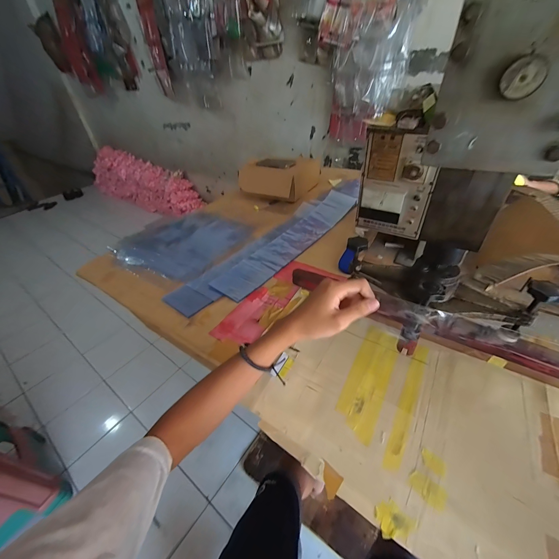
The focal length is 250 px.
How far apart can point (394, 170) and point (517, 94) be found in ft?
1.133

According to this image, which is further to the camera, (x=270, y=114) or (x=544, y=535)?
(x=270, y=114)

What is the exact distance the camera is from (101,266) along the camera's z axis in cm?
70.3

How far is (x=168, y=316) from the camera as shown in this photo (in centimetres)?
54.2

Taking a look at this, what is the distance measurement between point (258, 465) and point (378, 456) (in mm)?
909

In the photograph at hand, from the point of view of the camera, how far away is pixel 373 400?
38.8 centimetres

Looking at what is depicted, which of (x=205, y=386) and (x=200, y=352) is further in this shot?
(x=200, y=352)

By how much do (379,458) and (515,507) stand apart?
14.5 centimetres

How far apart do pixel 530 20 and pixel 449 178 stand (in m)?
0.125

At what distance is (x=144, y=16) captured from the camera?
6.069 ft

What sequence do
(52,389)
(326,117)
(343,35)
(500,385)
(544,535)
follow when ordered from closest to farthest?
(544,535) → (500,385) → (343,35) → (52,389) → (326,117)

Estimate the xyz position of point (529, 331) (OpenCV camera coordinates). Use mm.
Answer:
(462, 97, 470)

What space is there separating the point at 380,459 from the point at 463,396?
6.58 inches

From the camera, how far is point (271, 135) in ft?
6.533

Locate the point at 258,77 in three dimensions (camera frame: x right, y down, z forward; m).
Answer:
(-0.142, -1.388, 1.746)

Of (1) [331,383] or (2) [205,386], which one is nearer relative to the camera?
(2) [205,386]

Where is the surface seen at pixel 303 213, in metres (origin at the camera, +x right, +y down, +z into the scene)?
(0.083, -0.231, 0.886)

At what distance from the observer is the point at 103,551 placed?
224 mm

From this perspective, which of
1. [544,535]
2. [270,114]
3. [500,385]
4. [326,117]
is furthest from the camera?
[270,114]

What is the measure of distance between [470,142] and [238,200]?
92.7 centimetres

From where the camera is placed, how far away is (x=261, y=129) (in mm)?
2118

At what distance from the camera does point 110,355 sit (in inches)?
60.70

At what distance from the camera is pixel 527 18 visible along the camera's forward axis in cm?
19.9
